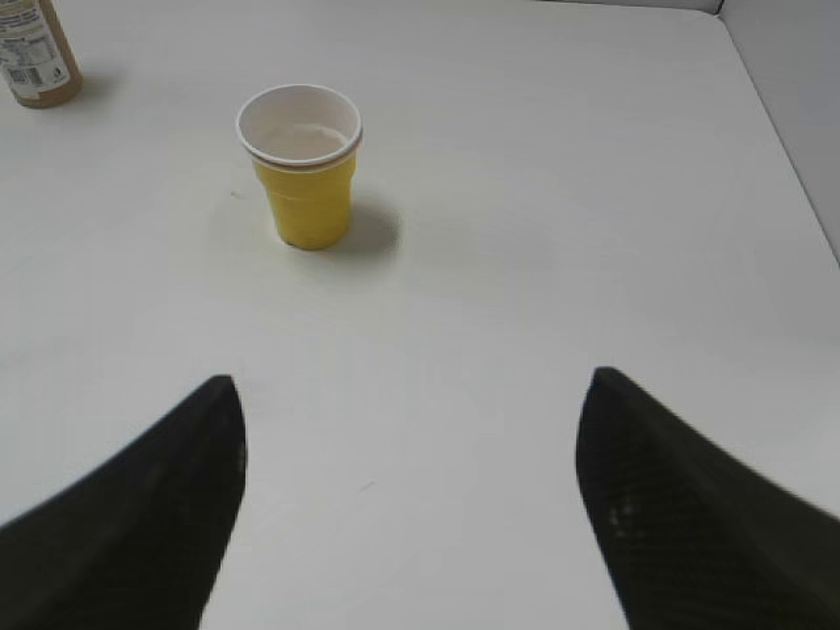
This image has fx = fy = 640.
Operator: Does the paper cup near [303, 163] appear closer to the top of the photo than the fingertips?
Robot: Yes.
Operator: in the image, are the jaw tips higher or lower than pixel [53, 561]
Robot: In the image, the jaw tips appear higher than pixel [53, 561].
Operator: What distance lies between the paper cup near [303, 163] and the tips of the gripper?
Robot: The gap is 24.3 cm.
